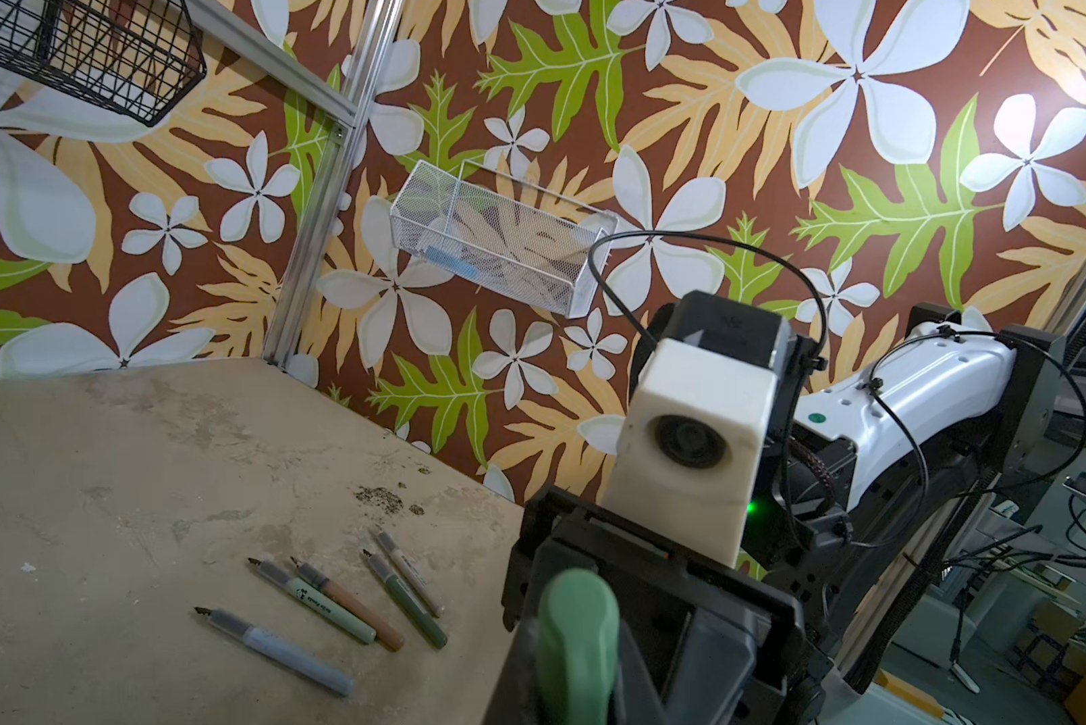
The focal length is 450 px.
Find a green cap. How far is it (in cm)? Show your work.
Pixel: (580, 605)
Edges: (537, 683), (613, 686)
Apparent span = √((613 − 537)² + (686 − 683)²) = 76 px
Physical span ≈ 1.0 cm
Depth = focal length × physical span ÷ apparent span = 450 × 1.0 ÷ 76 = 5.9 cm
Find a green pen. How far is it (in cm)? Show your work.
Pixel: (395, 586)
Edges: (365, 549), (444, 645)
Apparent span = √((444 − 365)² + (645 − 549)²) = 124 px
Physical span ≈ 12.1 cm
Depth = focal length × physical span ÷ apparent span = 450 × 12.1 ÷ 124 = 43.9 cm
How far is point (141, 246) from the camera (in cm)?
52.7
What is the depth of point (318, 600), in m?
0.367
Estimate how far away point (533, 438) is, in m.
0.738
